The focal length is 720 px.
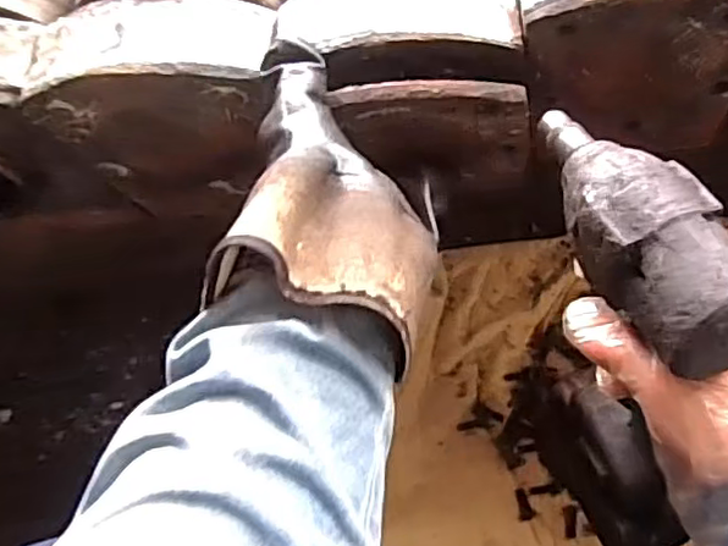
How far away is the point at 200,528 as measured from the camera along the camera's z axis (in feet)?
0.911

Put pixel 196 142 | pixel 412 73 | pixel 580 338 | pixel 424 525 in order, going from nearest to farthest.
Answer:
pixel 580 338
pixel 412 73
pixel 196 142
pixel 424 525

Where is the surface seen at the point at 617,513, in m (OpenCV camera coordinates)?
(0.145, 0.135, 0.405)

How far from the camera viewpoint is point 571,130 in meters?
0.363

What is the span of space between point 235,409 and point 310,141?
0.506ft

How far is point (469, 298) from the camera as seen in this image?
84.8cm

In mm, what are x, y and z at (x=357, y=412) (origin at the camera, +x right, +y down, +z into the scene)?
(2, 58, 333)

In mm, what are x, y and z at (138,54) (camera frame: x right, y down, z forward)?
(-135, -140, 482)

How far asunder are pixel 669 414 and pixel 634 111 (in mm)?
265

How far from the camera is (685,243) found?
0.923 feet

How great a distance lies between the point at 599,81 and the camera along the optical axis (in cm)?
46.3

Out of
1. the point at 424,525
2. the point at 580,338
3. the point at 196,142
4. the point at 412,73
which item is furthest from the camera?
the point at 424,525

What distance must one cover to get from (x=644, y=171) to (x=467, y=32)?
0.580 feet

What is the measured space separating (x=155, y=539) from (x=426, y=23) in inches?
12.12

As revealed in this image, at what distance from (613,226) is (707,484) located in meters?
0.122

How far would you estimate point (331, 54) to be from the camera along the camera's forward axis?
1.461 ft

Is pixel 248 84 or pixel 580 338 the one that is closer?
pixel 580 338

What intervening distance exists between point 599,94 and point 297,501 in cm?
33.1

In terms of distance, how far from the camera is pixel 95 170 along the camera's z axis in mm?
575

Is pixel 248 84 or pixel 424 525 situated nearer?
pixel 248 84

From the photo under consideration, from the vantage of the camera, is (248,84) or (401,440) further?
(401,440)

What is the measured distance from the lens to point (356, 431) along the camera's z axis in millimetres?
328

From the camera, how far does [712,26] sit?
416 millimetres
